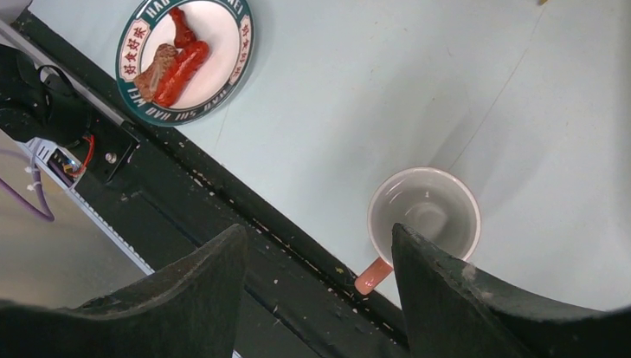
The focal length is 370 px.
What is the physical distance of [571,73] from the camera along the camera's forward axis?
1.154 feet

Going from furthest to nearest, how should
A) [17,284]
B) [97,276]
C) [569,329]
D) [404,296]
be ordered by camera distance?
1. [17,284]
2. [97,276]
3. [404,296]
4. [569,329]

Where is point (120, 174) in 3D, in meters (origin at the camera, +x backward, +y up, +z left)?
(-0.483, 0.005, 0.252)

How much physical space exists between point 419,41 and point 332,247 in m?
0.239

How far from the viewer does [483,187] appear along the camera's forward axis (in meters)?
0.358

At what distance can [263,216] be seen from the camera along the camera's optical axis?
42.5 cm

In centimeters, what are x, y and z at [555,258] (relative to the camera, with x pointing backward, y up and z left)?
(-33.0, -7.2, -21.8)

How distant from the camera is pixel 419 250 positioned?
10.9 cm

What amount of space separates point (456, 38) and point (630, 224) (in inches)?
9.37

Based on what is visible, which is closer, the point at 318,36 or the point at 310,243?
the point at 310,243

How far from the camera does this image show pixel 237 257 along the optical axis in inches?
4.94

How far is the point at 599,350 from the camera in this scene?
42mm

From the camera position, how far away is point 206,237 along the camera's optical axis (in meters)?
0.433

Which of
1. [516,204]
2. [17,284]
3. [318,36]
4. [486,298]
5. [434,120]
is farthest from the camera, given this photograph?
[17,284]

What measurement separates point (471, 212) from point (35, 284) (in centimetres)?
55.4

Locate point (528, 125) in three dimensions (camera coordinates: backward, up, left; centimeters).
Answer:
(-35.5, 5.2, -20.5)

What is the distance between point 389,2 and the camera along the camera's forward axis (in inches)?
16.50

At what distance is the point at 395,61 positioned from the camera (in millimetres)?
405

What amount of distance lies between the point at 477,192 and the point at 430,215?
5.2 cm

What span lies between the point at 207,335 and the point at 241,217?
13.45 inches

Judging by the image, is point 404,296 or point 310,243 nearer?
point 404,296

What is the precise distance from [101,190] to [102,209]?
0.084 ft

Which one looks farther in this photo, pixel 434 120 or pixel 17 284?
pixel 17 284
